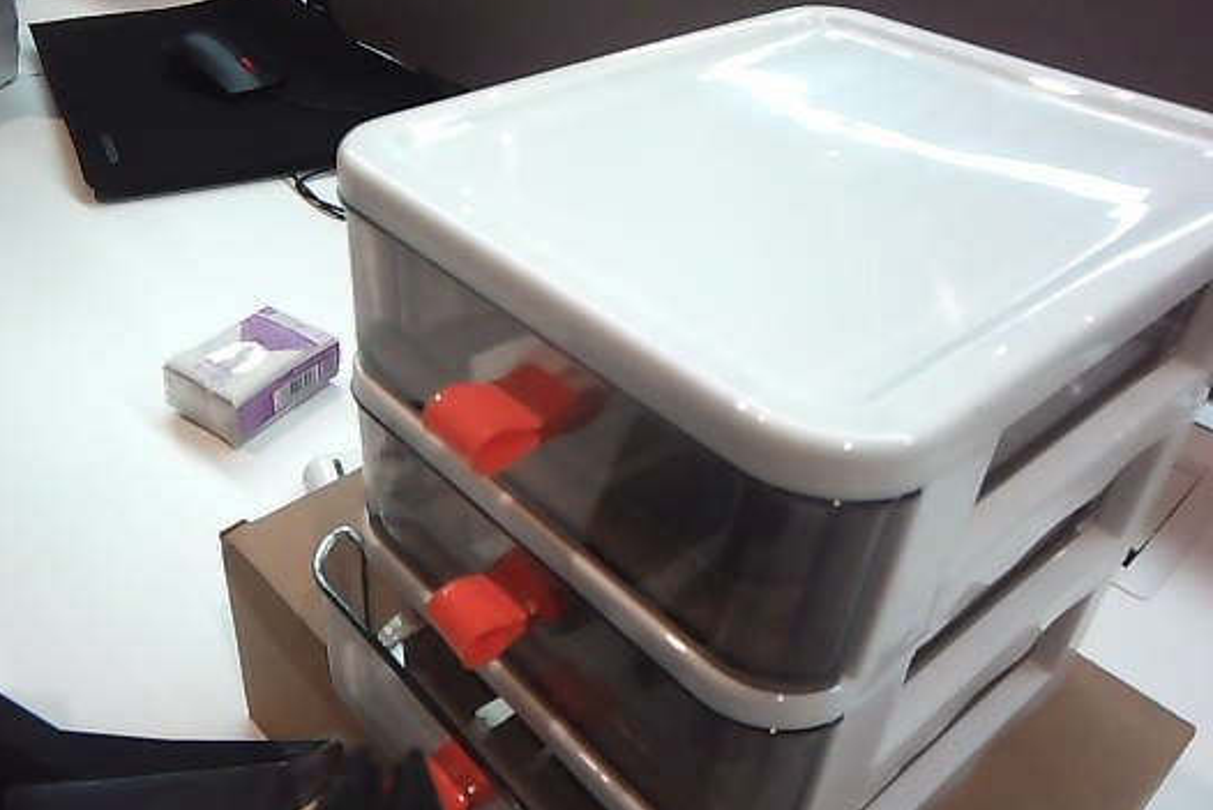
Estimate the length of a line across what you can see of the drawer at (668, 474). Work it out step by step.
Actual span ≈ 18.9 cm
Endpoints: (363, 474), (1165, 474)
Span in pixels = 1165 - 363 = 802 px
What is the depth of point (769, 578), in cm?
16.1
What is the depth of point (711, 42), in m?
0.269
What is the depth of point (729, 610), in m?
0.168
